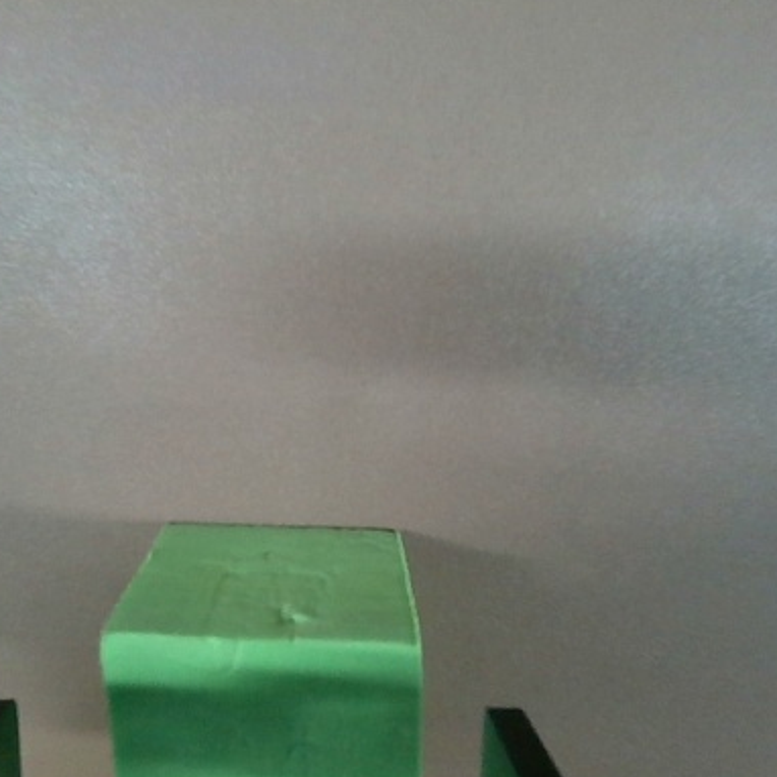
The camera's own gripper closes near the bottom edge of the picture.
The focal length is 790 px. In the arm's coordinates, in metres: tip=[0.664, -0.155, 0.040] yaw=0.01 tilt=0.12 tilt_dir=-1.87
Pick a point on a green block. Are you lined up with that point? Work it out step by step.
Green block: pixel (263, 767)
Spot straight below the gripper: (251, 748)
Gap right in the picture ≈ 0.003 m
Gap up in the picture ≈ 0.005 m (measured in the arm's xy plane; from this camera angle, the point appears below the landing spot)
Picture right, in the arm's axes = (cos(yaw), sin(yaw)) = (cos(0.01), sin(0.01)) = (1.000, 0.010)
Picture up, in the arm's axes = (-sin(yaw), cos(yaw)) = (-0.010, 1.000)
Move = gap right × picture right + gap up × picture up = 0.003 × (1.000, 0.010) + 0.005 × (-0.010, 1.000) = (0.003, 0.005) m
Goal = tip + move = (0.664, -0.155) + (0.003, 0.005) = (0.667, -0.150) m
Distance to move = √(0.003² + 0.005²) = 0.006 m
Lined up (within 0.02 m)? 0.006 < 0.02, so yes
